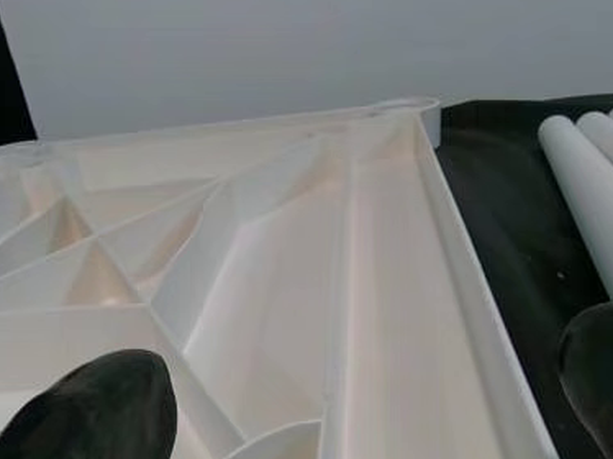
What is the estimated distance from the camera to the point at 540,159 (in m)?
0.434

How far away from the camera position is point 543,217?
34.5cm

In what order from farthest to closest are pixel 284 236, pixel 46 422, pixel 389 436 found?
pixel 284 236 > pixel 389 436 > pixel 46 422

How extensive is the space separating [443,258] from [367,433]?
118 mm

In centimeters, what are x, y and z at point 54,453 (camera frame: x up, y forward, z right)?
(-2.3, 6.6, -2.6)

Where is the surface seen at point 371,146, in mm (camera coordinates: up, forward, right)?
(54, 442, 43)

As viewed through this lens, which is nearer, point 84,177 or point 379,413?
point 379,413

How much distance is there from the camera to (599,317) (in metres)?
0.094

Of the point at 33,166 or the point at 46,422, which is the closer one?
the point at 46,422

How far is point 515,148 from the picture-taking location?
0.461 m

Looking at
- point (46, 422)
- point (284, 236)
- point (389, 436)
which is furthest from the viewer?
point (284, 236)

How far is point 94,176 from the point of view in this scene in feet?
1.425

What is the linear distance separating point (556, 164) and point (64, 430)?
35.6 cm

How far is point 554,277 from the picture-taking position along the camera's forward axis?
0.277m

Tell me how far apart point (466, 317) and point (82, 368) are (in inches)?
6.57

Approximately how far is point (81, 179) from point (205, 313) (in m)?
0.203

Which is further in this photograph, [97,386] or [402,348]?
[402,348]

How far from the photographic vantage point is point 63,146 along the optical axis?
1.430 feet

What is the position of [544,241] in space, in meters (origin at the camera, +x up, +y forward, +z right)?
(-0.006, 0.314, 0.114)

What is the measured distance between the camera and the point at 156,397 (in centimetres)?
9.6

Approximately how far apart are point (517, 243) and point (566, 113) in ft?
0.798

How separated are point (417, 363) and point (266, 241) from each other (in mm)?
143

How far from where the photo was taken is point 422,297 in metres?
0.258
